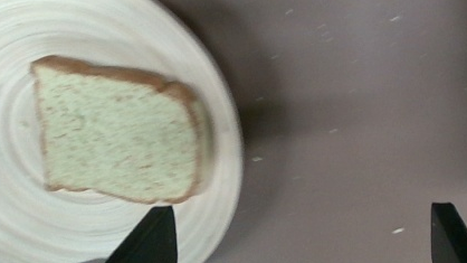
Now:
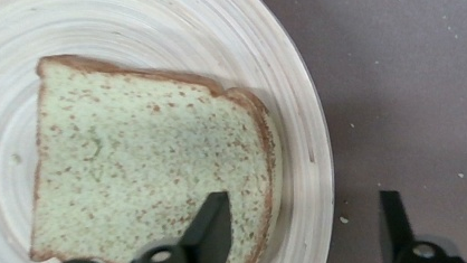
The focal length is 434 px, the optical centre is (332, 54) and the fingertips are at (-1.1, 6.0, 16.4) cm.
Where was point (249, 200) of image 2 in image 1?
[187, 156]
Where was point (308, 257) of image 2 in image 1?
[228, 188]
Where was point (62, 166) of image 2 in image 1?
[59, 133]
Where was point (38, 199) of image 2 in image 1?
[46, 153]
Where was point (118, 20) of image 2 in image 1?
[84, 33]
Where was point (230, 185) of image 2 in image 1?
[173, 147]
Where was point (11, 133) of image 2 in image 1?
[17, 108]
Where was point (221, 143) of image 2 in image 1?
[165, 121]
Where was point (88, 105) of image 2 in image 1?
[72, 95]
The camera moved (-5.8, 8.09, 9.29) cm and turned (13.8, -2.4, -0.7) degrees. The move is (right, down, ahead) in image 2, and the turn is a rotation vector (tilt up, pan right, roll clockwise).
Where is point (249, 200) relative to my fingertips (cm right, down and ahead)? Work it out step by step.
Same point in image 1: (187, 156)
Lens distortion: small
With the camera's turn undone = (187, 156) rotated by (-13.8, 2.4, 0.7) degrees = (193, 271)
Parallax in y = 271 - 200 = 71 px
Pixels from centre = 271 - 54 = 217 px
Depth = (focal length · move down - pixels from centre · move ahead) / parallax = (434 · 8.09 - 217 · 9.29) / 71 = (3511.06 - 2015.93) / 71 = 1495.13 / 71 = 21.1 cm
Right of the camera = (x - centre x) · depth / focal length = (249 - 332) · 21.1 / 434 = -4.0 cm
Down from the camera = (y - centre y) · depth / focal length = (200 - 54) · 21.1 / 434 = 7.1 cm
From the fingertips = (right, down, depth) - fingertips = (-4.0, 7.1, 21.1) - (-1.1, 6.0, 16.4) = (-2.9, 1.1, 4.7) cm
Between the fingers? no
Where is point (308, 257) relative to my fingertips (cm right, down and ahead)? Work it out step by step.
Same point in image 1: (228, 188)
Lens distortion: small
With the camera's turn undone = (228, 188) rotated by (-13.8, 2.4, 0.7) degrees = (234, 311)
Parallax in x = 234 - 308 = -74 px
Pixels from centre = 234 - 332 = -98 px
Depth = (focal length · move right - pixels from centre · move ahead) / parallax = (434 · (-5.8) - (-98) · 9.29) / (-74) = (-2517.2 - (-910.42)) / (-74) = -1606.78 / (-74) = 21.7 cm
Right of the camera = (x - centre x) · depth / focal length = (308 - 332) · 21.7 / 434 = -1.2 cm
Down from the camera = (y - centre y) · depth / focal length = (257 - 54) · 21.7 / 434 = 10.1 cm
From the fingertips = (right, down, depth) - fingertips = (-1.2, 10.1, 21.7) - (-1.1, 6.0, 16.4) = (-0.1, 4.1, 5.3) cm
Between the fingers? no
